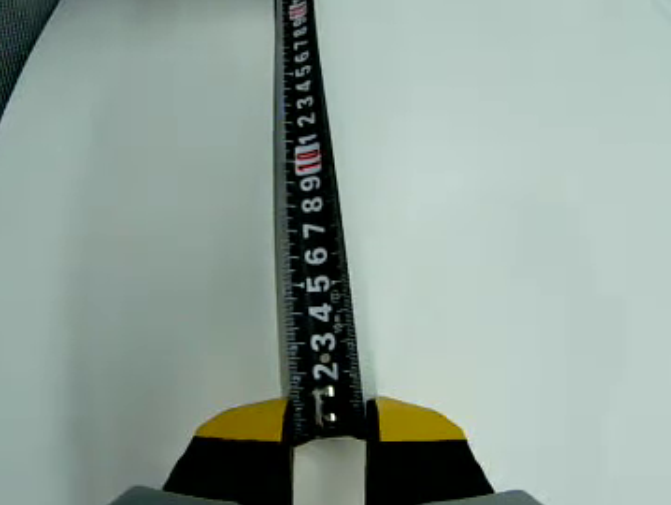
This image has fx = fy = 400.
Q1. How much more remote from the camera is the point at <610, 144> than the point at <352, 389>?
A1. Roughly 2.1 inches

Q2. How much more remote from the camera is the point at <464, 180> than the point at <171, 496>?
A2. Roughly 4.1 inches

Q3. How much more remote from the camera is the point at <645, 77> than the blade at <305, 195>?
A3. Roughly 1.6 inches

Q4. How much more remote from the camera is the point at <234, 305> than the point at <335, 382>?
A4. Roughly 1.1 inches

